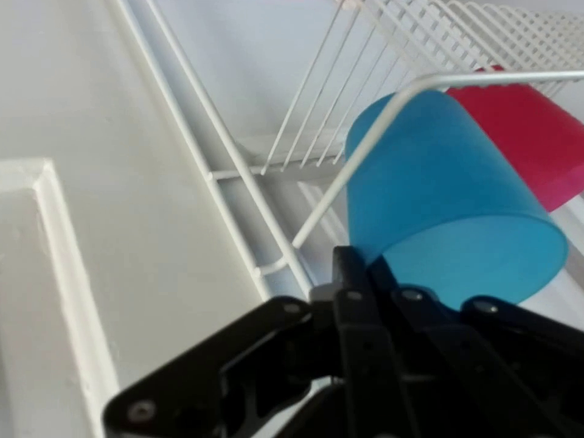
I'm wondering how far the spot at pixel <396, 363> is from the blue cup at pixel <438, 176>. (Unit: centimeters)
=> 7.5 centimeters
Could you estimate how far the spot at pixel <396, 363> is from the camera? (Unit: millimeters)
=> 93 millimeters
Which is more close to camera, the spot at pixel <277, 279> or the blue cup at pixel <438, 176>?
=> the blue cup at pixel <438, 176>
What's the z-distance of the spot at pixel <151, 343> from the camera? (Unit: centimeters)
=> 18.6 centimeters
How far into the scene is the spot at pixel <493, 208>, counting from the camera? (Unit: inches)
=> 5.4 inches
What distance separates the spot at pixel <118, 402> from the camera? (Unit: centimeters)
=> 8.5 centimeters
